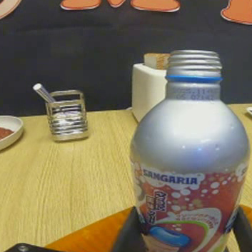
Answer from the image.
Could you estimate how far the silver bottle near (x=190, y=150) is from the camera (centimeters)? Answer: 9.0 cm
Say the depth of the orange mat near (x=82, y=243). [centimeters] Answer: 9.6 cm
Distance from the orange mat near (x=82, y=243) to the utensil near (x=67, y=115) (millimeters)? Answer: 320 mm
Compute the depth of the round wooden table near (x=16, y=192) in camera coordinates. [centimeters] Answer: 25.5 cm
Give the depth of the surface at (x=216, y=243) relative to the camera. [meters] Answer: 0.108 m
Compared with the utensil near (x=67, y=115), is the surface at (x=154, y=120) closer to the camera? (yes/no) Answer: yes
